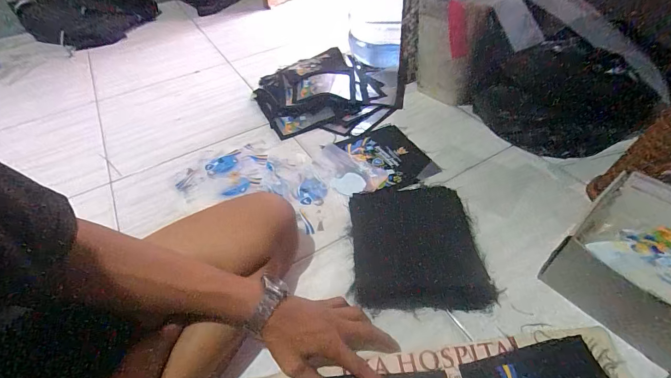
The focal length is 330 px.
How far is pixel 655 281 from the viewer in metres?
0.425

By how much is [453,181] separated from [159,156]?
628mm

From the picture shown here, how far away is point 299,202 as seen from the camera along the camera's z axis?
612mm

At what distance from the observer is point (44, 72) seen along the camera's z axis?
106.8 cm

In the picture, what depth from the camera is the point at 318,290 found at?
0.482m

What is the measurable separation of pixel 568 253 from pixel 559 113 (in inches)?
11.90

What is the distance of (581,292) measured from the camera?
443 millimetres

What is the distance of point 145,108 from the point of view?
0.885m

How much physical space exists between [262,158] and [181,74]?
526 mm

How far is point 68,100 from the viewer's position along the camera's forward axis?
0.936 metres

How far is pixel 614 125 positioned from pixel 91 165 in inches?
42.20

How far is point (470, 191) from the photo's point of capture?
1.944 feet

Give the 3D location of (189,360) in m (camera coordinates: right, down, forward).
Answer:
(-0.169, 0.197, 0.375)

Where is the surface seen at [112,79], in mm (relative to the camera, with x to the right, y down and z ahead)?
(-711, -349, 1037)

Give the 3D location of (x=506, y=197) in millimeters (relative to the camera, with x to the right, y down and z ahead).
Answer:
(306, 15, 584)

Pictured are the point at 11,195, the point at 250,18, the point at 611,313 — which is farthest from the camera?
the point at 250,18

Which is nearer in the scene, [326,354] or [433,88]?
[326,354]

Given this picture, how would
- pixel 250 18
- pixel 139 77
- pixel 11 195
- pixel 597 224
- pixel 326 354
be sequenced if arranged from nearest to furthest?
pixel 11 195 < pixel 326 354 < pixel 597 224 < pixel 139 77 < pixel 250 18

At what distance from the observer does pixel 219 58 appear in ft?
3.367

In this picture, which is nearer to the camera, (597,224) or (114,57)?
(597,224)

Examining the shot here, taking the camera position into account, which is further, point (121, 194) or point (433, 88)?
point (433, 88)

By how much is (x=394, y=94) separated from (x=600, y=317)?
59.5 centimetres

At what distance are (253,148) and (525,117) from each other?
0.573 meters
